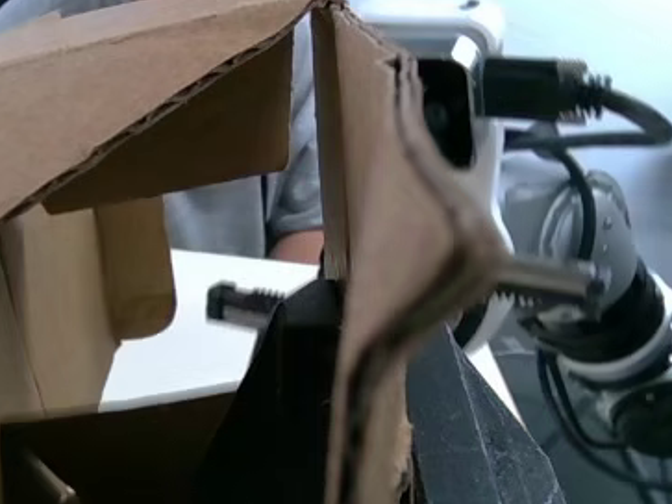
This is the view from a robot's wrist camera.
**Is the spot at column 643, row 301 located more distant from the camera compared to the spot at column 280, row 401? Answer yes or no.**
yes

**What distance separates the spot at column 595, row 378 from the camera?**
approx. 0.378 metres

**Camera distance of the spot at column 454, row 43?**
approx. 0.194 metres

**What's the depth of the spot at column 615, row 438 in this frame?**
approx. 0.401 metres

